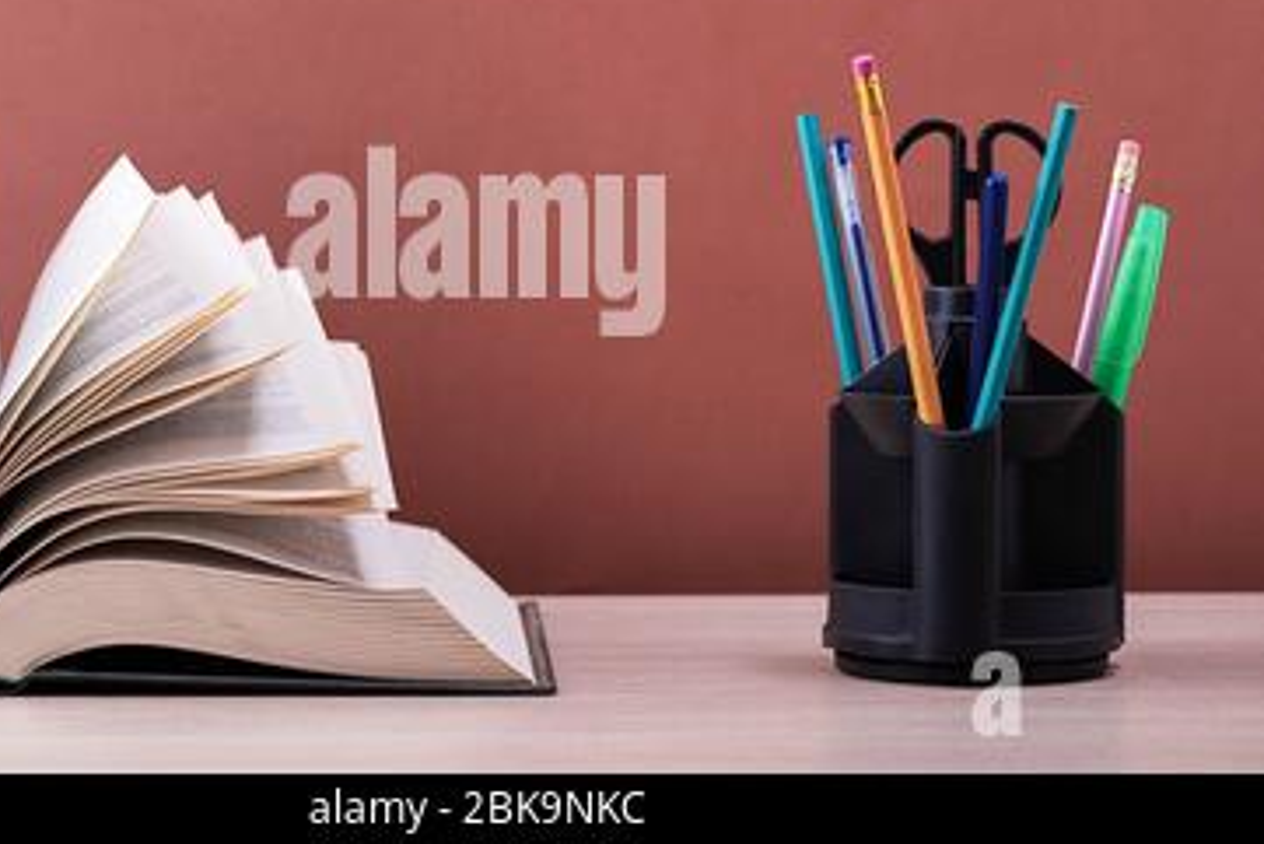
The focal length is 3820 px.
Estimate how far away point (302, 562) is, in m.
1.09
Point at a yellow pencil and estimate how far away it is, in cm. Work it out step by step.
Position in the image: (898, 239)
Edges: (863, 54), (933, 425)
Apparent size = √((933 - 863)² + (425 - 54)²) = 378 px
True size ≈ 10.9 cm
Depth = focal length · true size / apparent size = 3820 · 10.9 / 378 = 110.2 cm
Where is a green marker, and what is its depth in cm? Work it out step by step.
Position in the image: (1132, 306)
Edges: (1111, 400), (1153, 208)
Apparent size = √((1153 - 1111)² + (400 - 208)²) = 197 px
True size ≈ 5.9 cm
Depth = focal length · true size / apparent size = 3820 · 5.9 / 197 = 114.4 cm
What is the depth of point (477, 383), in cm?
137.2
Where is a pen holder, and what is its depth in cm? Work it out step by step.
Position in the image: (975, 527)
Edges: (950, 681), (1024, 341)
Apparent size = √((1024 - 950)² + (681 - 341)²) = 348 px
True size ≈ 10.1 cm
Depth = focal length · true size / apparent size = 3820 · 10.1 / 348 = 110.9 cm
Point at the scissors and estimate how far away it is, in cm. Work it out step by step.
Position in the image: (964, 190)
Edges: (940, 285), (992, 120)
Apparent size = √((992 - 940)² + (285 - 120)²) = 173 px
True size ≈ 5.2 cm
Depth = focal length · true size / apparent size = 3820 · 5.2 / 173 = 114.8 cm
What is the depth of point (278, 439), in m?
1.09
